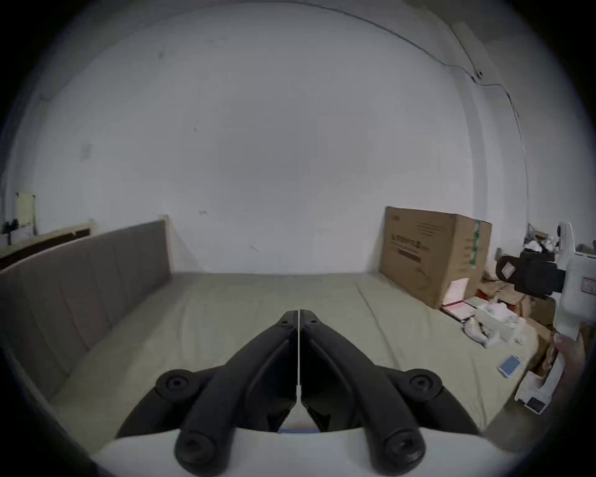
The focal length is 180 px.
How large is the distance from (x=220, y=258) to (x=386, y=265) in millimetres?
1156

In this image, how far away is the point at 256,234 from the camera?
42.29 inches

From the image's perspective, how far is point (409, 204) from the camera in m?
1.219

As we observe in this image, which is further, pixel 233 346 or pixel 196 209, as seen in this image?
pixel 196 209

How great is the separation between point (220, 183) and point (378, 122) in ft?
3.929

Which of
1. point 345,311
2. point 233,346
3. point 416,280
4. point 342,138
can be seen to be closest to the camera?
point 233,346

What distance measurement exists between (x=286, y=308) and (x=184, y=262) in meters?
0.780

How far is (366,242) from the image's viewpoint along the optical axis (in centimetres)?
121.4

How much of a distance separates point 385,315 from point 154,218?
1.447 metres

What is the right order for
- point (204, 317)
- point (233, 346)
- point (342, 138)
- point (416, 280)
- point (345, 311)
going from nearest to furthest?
1. point (233, 346)
2. point (204, 317)
3. point (345, 311)
4. point (416, 280)
5. point (342, 138)

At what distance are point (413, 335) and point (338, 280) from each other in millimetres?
590

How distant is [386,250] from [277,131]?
1.106 m

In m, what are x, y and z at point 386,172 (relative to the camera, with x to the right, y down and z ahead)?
(0.644, -0.492, 1.132)

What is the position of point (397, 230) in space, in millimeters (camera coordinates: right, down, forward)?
(672, -59, 1073)

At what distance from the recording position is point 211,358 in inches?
16.19

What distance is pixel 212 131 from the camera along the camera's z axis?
892 mm

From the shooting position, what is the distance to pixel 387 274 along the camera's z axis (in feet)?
3.822

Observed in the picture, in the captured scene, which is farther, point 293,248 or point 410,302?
point 293,248

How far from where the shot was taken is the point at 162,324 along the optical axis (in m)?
0.498

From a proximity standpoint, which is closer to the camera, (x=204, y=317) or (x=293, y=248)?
(x=204, y=317)

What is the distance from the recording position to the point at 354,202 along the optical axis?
1142mm

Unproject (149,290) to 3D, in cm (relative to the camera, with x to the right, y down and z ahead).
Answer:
(-78.4, 27.2, 69.1)

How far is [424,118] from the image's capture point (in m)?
1.080
